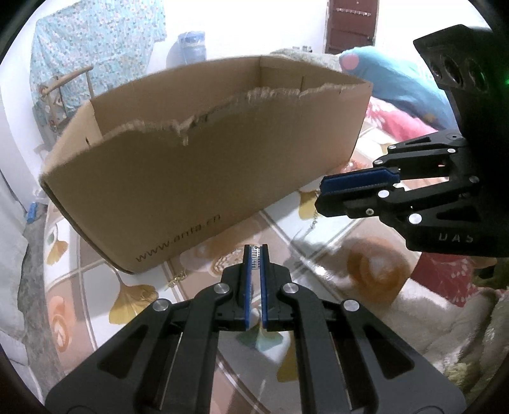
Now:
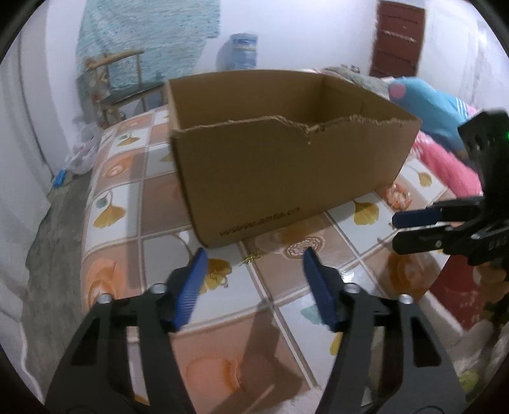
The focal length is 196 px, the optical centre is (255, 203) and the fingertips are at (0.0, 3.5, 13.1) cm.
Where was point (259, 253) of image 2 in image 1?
[183, 273]
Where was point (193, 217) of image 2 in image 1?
[99, 248]
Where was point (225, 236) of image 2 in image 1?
[143, 261]
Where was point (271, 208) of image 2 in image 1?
[182, 223]
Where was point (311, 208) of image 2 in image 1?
[237, 212]
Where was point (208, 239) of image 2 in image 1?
[128, 266]
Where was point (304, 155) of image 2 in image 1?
[189, 158]
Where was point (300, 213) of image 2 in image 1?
[225, 220]
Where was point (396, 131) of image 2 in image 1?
[335, 100]
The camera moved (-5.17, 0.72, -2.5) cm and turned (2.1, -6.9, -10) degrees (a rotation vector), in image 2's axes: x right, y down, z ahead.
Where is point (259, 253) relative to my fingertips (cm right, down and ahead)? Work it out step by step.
Match in image 1: (183, 273)
Lens distortion: too large to triangulate
Estimated depth ≈ 17.0 cm
Right of the camera = (x - centre x) · depth / focal length = (259 - 255) · 17.0 / 196 = 0.3 cm
Down from the camera = (y - centre y) · depth / focal length = (253 - 203) · 17.0 / 196 = 4.3 cm
Offset = (right, down, depth) - fingertips = (0.3, 4.3, 17.0) - (0.0, 3.5, 13.1) = (0.3, 0.8, 3.9) cm
Between the fingers? no
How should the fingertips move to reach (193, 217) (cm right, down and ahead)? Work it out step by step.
Match in image 1: (99, 248)
Lens distortion: too large to triangulate
Estimated depth ≈ 13.3 cm
Right of the camera ≈ -4.4 cm
Down from the camera ≈ 1.0 cm
Offset = (right, down, depth) - fingertips = (-4.4, 1.0, 13.3) - (0.0, 3.5, 13.1) = (-4.4, -2.5, 0.2) cm
Between the fingers? no
